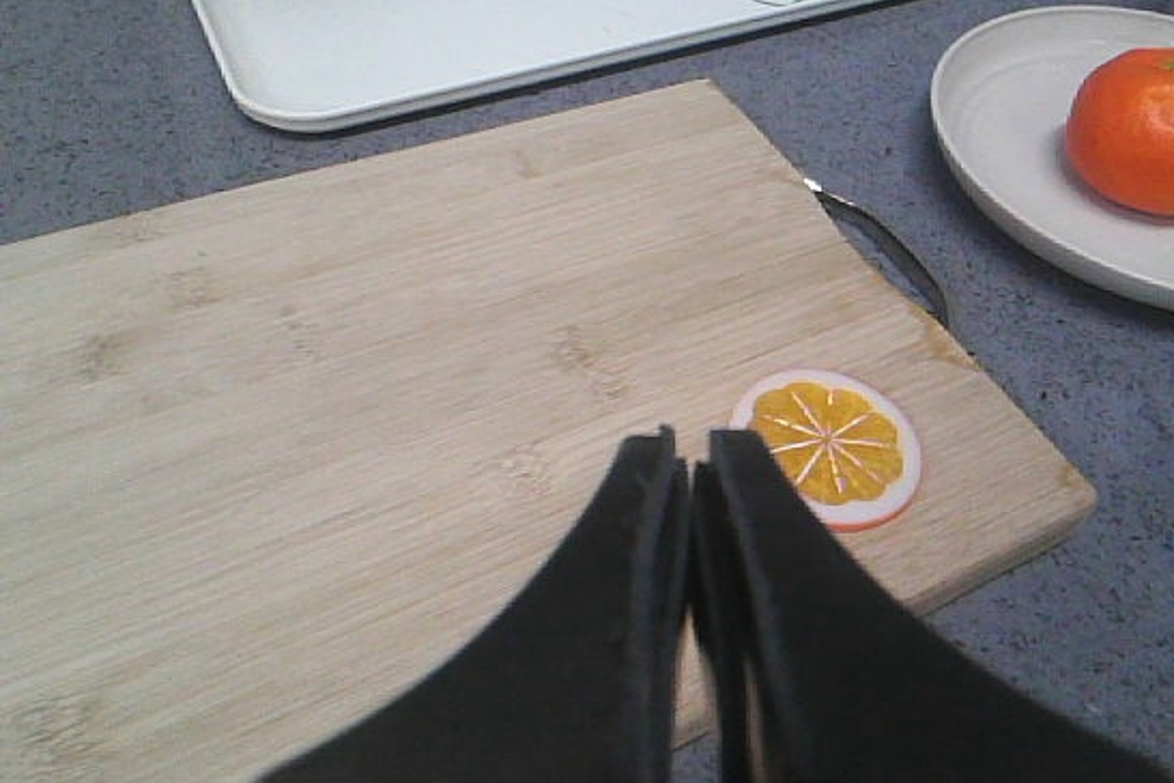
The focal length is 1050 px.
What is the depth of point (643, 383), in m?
0.331
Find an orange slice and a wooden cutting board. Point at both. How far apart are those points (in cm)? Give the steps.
Orange slice: at (843, 444), depth ≈ 31.4 cm
Wooden cutting board: at (312, 407), depth ≈ 31.4 cm
Offset in the image plane ≈ 15.8 cm
Depth offset = 31.4 - 31.4 = 0.0 cm
Straight-line distance = sqrt(offset in the image plane^2 + depth offset^2) = sqrt(15.8^2 + 0.0^2) = 15.8 cm
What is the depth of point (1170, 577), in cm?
31.4
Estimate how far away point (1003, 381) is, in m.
0.366
